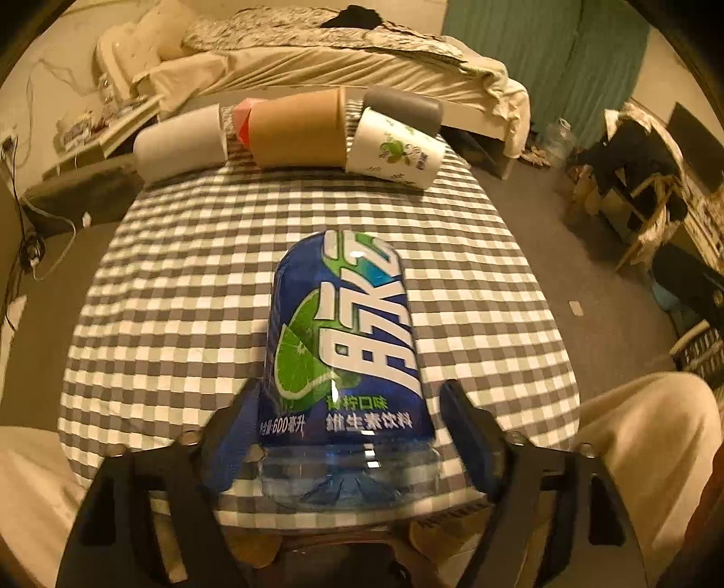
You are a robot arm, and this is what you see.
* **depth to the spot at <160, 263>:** 17.9 centimetres
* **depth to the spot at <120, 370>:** 13.2 centimetres
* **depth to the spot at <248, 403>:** 8.9 centimetres
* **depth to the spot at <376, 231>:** 21.5 centimetres
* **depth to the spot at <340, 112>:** 18.9 centimetres
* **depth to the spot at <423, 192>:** 25.3 centimetres
